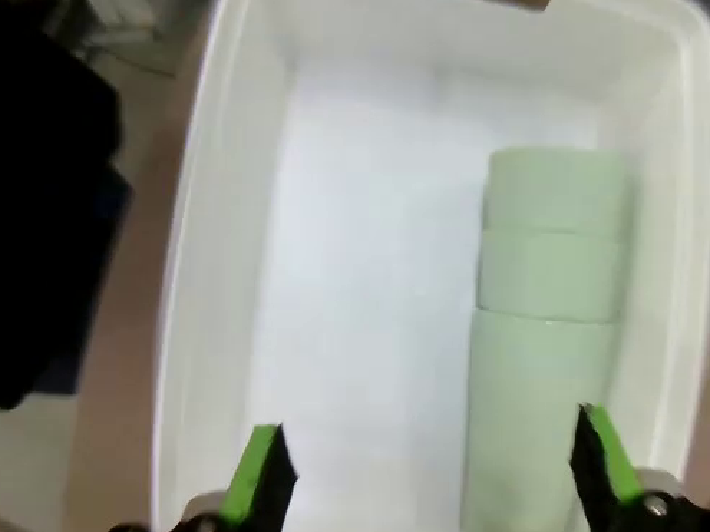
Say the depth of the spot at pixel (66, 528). Its depth is about 0.408m.
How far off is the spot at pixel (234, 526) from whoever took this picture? Roughly 0.098m from the viewpoint.
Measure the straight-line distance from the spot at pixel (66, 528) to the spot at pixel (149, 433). Roughly 0.143m.
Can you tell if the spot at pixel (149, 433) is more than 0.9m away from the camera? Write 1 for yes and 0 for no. 0
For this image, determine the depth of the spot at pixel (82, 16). Depth: 2.034m.
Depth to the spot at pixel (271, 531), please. About 0.116m.
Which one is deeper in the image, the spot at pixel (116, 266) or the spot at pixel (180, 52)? That's the spot at pixel (180, 52).
